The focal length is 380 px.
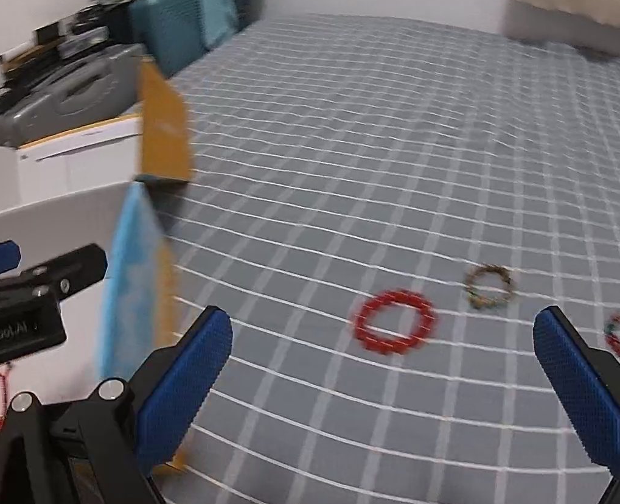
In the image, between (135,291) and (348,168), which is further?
(348,168)

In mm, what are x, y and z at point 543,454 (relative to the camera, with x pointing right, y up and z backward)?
(170, -168, -221)

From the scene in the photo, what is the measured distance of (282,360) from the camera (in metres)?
0.32

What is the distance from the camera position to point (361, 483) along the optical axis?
0.24 m

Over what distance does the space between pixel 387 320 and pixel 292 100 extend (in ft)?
1.81

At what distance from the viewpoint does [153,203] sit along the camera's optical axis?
504mm

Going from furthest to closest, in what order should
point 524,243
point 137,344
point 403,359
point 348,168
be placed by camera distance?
point 348,168 → point 524,243 → point 403,359 → point 137,344

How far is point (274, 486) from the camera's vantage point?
0.24 m

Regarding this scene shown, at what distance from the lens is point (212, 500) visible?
0.24m

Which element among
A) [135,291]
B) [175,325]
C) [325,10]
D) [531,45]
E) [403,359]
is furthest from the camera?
[325,10]

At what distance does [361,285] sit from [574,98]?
2.374 ft

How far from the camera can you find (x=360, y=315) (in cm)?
34.0

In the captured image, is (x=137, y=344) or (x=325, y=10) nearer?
(x=137, y=344)

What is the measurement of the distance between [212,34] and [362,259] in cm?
98.3

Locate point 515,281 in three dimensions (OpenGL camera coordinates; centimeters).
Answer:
(21.0, -3.5, -34.8)

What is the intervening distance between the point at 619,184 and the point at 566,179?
109mm

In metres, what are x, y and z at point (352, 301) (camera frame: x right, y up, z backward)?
(0.040, -0.048, -0.358)

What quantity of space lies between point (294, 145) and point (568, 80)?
70.7cm

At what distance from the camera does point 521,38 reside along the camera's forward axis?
83.6 centimetres

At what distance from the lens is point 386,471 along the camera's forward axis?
0.24 metres

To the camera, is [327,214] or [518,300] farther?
[327,214]

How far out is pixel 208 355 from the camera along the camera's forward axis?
104 millimetres

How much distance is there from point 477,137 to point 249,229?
1.357ft
